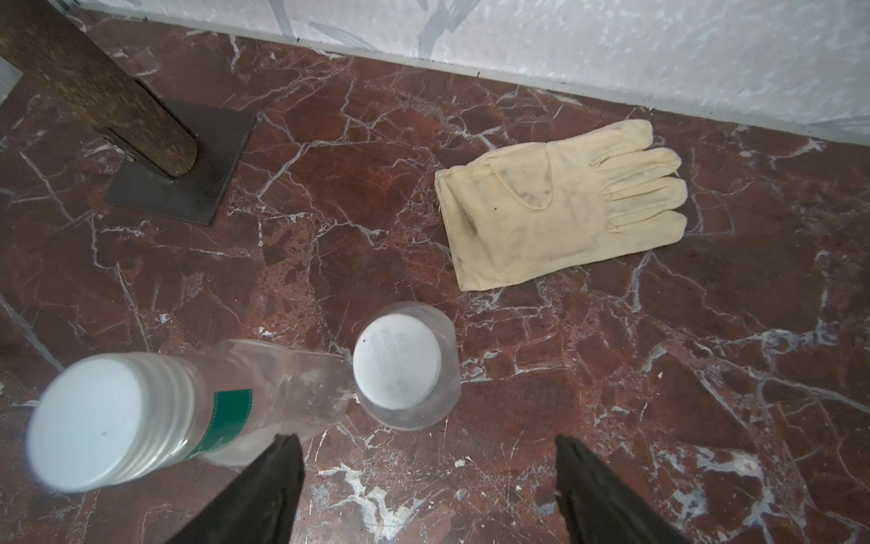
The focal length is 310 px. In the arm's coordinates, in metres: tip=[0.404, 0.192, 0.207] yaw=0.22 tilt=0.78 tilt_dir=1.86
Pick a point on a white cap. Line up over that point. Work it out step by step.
White cap: at (397, 354)
Going straight down, the gripper lands at: (442, 404)
Error right in the image ≈ -0.016 m
Error up in the image ≈ 0.029 m
Image right, in the arm's axes = (cos(yaw), sin(yaw)) = (cos(0.22), sin(0.22)) = (0.976, 0.218)
Image up, in the arm's axes = (-sin(yaw), cos(yaw)) = (-0.218, 0.976)
Move = error right × image right + error up × image up = -0.016 × (0.976, 0.218) + 0.029 × (-0.218, 0.976) = (-0.022, 0.025) m
New position = tip + move = (0.404, 0.192) + (-0.022, 0.025) = (0.382, 0.217) m
Length of the move = √((-0.022)² + 0.025²) = 0.033 m
Lined up to begin with (within 0.02 m)? 0.033 ≥ 0.02, so no
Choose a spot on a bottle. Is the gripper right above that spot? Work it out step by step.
Bottle: at (131, 412)
Going straight down, the gripper lands at: (442, 404)
Error right in the image ≈ -0.095 m
Error up in the image ≈ 0.009 m, after correcting for the viewing angle (in raw pixels, the point is below the landing spot)
Image right, in the arm's axes = (cos(yaw), sin(yaw)) = (cos(0.22), sin(0.22)) = (0.976, 0.218)
Image up, in the arm's axes = (-sin(yaw), cos(yaw)) = (-0.218, 0.976)
Move = error right × image right + error up × image up = -0.095 × (0.976, 0.218) + 0.009 × (-0.218, 0.976) = (-0.095, -0.012) m
New position = tip + move = (0.404, 0.192) + (-0.095, -0.012) = (0.309, 0.180) m
Length of the move = √((-0.095)² + (-0.012)²) = 0.096 m
Lined up (within 0.02 m)? 0.096 ≥ 0.02, so no
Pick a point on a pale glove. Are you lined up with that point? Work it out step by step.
Pale glove: at (575, 201)
Going straight down, the gripper lands at: (442, 404)
Error right in the image ≈ 0.142 m
Error up in the image ≈ 0.187 m
Image right, in the arm's axes = (cos(yaw), sin(yaw)) = (cos(0.22), sin(0.22)) = (0.976, 0.218)
Image up, in the arm's axes = (-sin(yaw), cos(yaw)) = (-0.218, 0.976)
Move = error right × image right + error up × image up = 0.142 × (0.976, 0.218) + 0.187 × (-0.218, 0.976) = (0.098, 0.213) m
New position = tip + move = (0.404, 0.192) + (0.098, 0.213) = (0.502, 0.405) m
Length of the move = √(0.098² + 0.213²) = 0.234 m
Lined up (within 0.02 m)? 0.234 ≥ 0.02, so no
